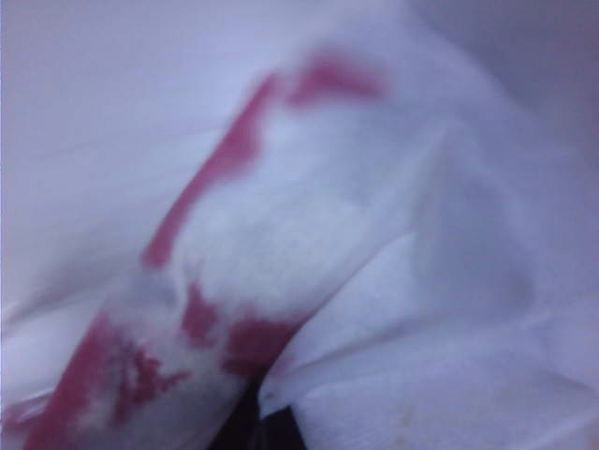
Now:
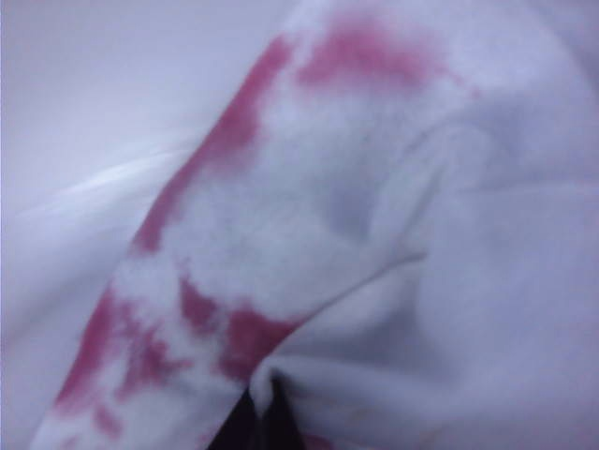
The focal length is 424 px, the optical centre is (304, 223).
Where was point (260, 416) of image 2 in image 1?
on the gripper
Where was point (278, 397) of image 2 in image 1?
on the gripper
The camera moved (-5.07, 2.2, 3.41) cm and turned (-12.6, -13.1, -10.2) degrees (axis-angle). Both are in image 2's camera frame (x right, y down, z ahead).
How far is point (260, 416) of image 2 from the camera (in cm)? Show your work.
Match in image 1: it moves with the camera, so can't triangulate
Depth ≈ 8.7 cm
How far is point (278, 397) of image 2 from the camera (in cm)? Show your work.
Match in image 1: it moves with the camera, so can't triangulate
Depth ≈ 8.8 cm
